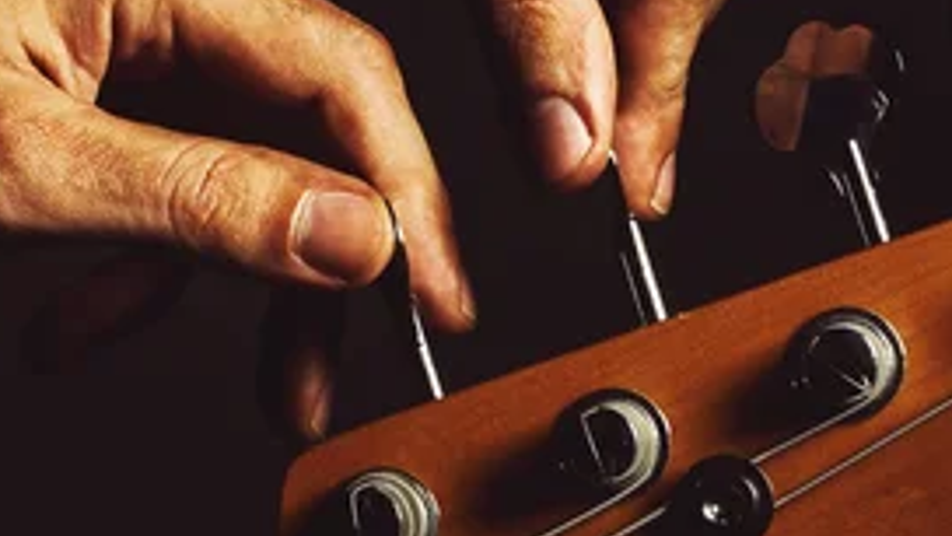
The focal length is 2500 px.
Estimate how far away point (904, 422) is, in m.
0.47
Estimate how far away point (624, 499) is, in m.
0.47
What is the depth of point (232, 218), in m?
0.48
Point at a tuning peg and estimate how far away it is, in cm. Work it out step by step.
Location: (834, 110)
Edges: (813, 22), (869, 243)
Span in pixels = √((869 - 813)² + (243 - 22)²) = 228 px
True span ≈ 4.3 cm
Distance from the camera = focal length × true span / span in pixels = 2500 × 4.3 / 228 = 47.1 cm
